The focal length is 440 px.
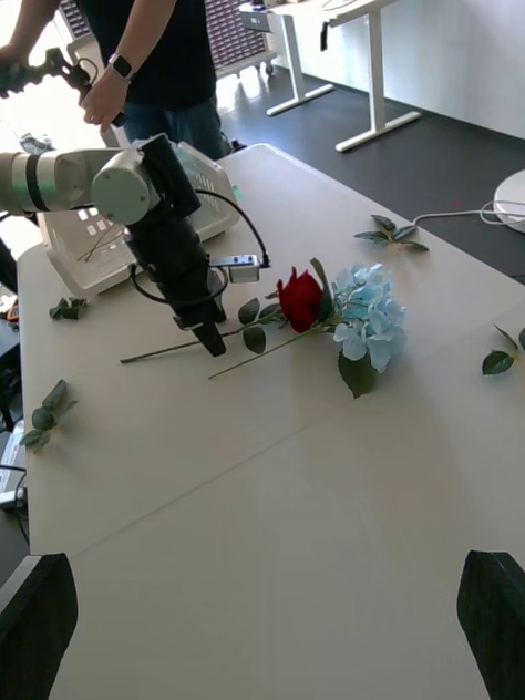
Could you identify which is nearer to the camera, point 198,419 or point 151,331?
point 198,419

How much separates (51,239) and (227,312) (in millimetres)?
394

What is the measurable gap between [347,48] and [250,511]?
3.60 metres

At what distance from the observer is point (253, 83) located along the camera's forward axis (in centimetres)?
411.4

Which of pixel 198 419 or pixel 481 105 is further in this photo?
pixel 481 105

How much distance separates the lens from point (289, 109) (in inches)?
135.47

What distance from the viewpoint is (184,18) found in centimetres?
118.4

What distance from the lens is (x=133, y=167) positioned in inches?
18.85

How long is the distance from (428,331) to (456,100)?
8.393ft

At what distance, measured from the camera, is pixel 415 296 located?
2.118 ft

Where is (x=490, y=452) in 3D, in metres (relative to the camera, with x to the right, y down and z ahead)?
(0.241, 0.109, 0.460)

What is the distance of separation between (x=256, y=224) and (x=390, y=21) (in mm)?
2600

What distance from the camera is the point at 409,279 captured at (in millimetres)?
674

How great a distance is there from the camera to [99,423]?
0.62 metres

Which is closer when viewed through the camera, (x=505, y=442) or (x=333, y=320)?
(x=505, y=442)

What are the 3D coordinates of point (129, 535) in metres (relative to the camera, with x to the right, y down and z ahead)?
(-0.153, 0.213, 0.493)

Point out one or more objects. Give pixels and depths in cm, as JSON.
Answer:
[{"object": "person", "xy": [164, 63], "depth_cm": 123.7}, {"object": "blue flower", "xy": [368, 311], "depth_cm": 53.2}]

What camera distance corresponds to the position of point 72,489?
0.56 m
